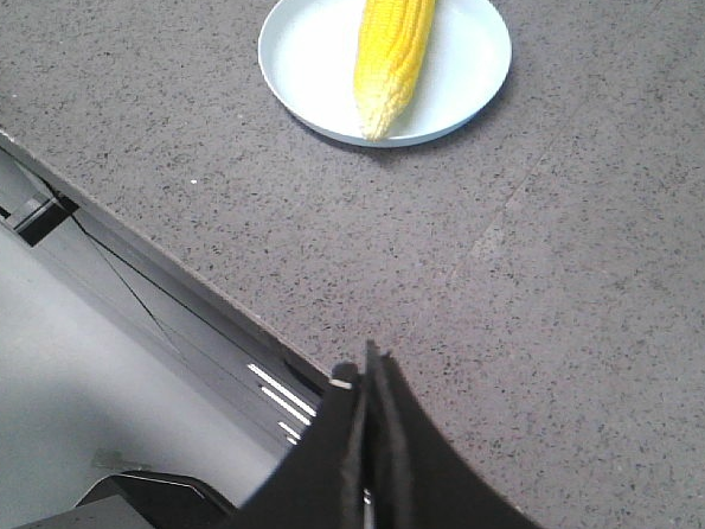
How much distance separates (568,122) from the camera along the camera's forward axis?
0.411 metres

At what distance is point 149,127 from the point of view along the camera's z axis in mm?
414

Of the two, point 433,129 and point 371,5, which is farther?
point 371,5

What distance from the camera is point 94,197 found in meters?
0.386

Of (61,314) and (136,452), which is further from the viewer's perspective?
(61,314)

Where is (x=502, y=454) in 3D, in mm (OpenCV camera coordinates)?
(78, 98, 305)

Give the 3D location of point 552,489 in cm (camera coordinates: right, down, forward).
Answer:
(10.0, 11.2, 29.7)

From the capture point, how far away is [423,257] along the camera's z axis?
361mm

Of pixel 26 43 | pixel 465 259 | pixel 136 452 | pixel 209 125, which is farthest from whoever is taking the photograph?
pixel 136 452

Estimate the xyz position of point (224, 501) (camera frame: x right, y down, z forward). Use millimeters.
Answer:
(-234, 432, 1092)

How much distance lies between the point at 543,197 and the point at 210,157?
0.226 meters

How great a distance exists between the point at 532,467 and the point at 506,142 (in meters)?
0.214

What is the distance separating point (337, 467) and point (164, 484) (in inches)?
45.37

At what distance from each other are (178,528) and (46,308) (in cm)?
56.4

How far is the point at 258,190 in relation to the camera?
38.7 cm

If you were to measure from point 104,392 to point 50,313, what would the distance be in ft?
0.755

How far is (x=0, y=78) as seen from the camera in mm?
439

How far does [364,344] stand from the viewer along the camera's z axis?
33.5cm

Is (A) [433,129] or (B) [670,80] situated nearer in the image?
(A) [433,129]

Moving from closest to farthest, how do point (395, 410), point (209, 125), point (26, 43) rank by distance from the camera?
point (395, 410)
point (209, 125)
point (26, 43)

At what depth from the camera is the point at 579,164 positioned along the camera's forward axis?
39.3cm

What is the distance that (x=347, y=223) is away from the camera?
1.226 feet

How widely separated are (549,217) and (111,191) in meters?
0.286
